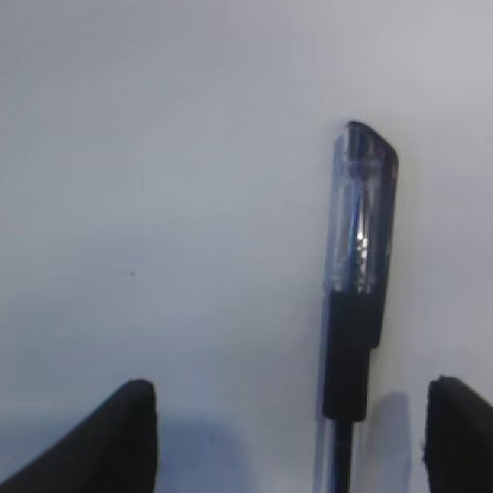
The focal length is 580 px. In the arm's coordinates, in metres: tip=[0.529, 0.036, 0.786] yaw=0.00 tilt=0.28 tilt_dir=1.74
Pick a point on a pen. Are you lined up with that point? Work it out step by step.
Pen: pixel (350, 357)
Where the gripper would land: (294, 391)
Gap right in the picture ≈ 0.013 m
Gap up in the picture ≈ 0.009 m
Picture right, in the arm's axes = (cos(yaw), sin(yaw)) = (cos(0.00), sin(0.00)) = (1.000, 0.000)
Picture up, in the arm's axes = (-sin(yaw), cos(yaw)) = (0.000, 1.000)
Move = gap right * picture right + gap up * picture up = 0.013 * (1.000, 0.000) + 0.009 * (0.000, 1.000) = (0.013, 0.009) m
Target = tip + move = (0.529, 0.036) + (0.013, 0.009) = (0.542, 0.045) m
Length of the move = sqrt(0.013^2 + 0.009^2) = 0.016 m
Lined up (within 0.02 m)? 0.016 < 0.02, so yes
